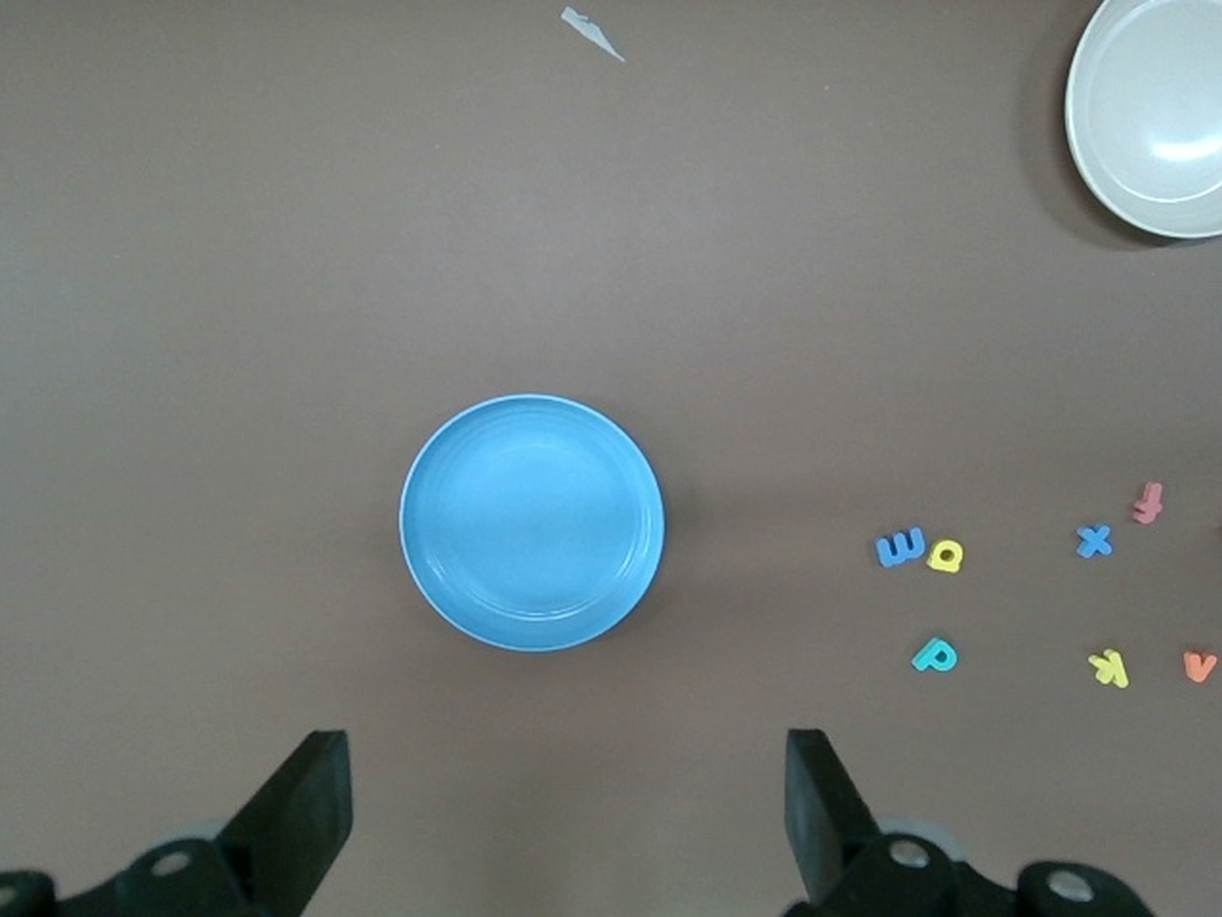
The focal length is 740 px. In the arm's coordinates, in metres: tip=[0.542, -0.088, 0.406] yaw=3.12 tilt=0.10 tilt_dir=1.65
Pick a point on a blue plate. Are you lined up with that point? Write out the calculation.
Blue plate: at (533, 520)
Going straight down, the gripper lands at: (597, 448)
Offset right in the picture: about -0.051 m
Offset up in the picture: about -0.055 m
Picture right, in the arm's axes = (cos(yaw), sin(yaw)) = (cos(3.12), sin(3.12)) = (-1.000, 0.022)
Picture up, in the arm's axes = (-sin(yaw), cos(yaw)) = (-0.022, -1.000)
Move = offset right * picture right + offset up * picture up = -0.051 * (-1.000, 0.022) + (-0.055) * (-0.022, -1.000) = (0.052, 0.054) m
New position = tip + move = (0.542, -0.088) + (0.052, 0.054) = (0.594, -0.034) m
Distance to move = sqrt(0.052^2 + 0.054^2) = 0.075 m
Lined up (within 0.02 m)? 0.075 >= 0.02, so no
